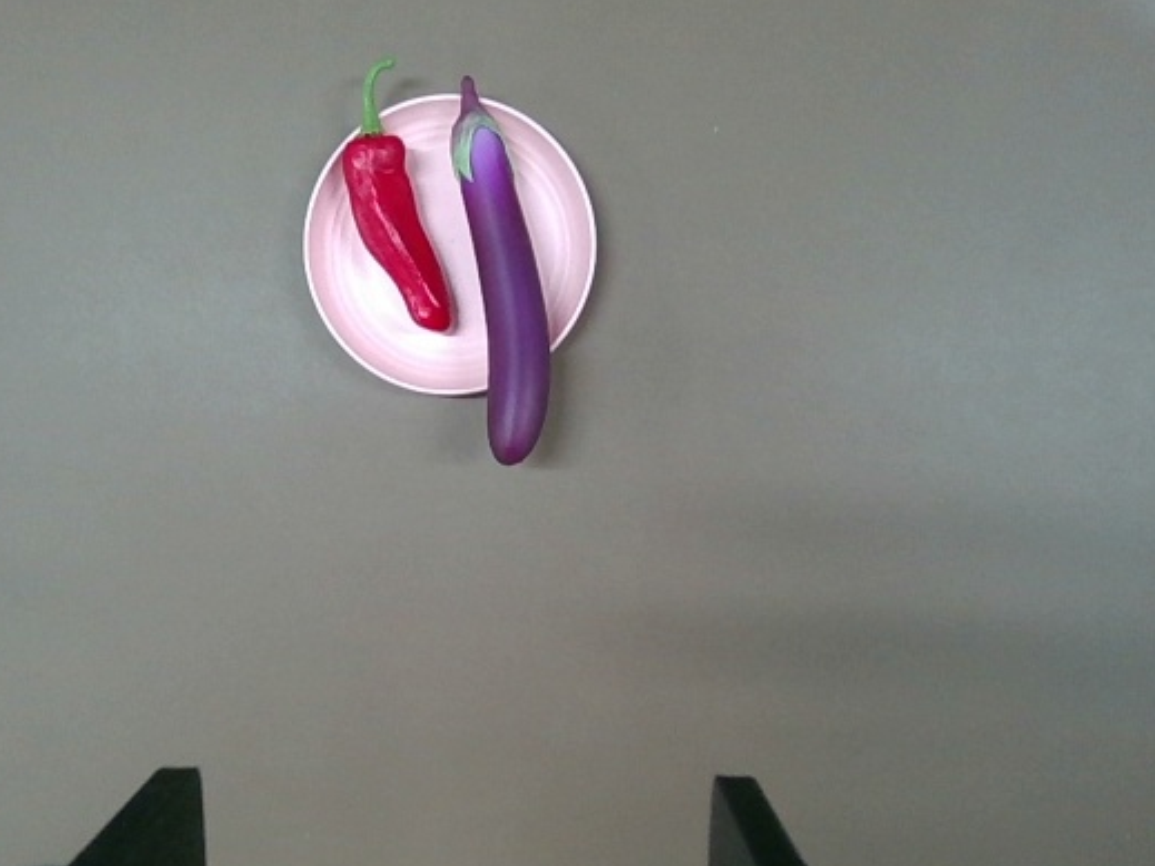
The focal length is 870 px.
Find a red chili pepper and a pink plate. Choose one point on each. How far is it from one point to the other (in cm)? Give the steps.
Red chili pepper: at (374, 161), depth ≈ 55.9 cm
Pink plate: at (354, 294), depth ≈ 60.4 cm
Offset across the image ≈ 7.9 cm
Depth offset = 60.4 - 55.9 = 4.5 cm
Total distance = sqrt(offset across the image^2 + depth offset^2) = sqrt(7.9^2 + 4.5^2) = 9.1 cm
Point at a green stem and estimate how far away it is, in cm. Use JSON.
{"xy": [368, 87], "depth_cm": 55.9}
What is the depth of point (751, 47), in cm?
57.9
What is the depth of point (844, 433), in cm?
60.4
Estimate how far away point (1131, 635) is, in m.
0.61
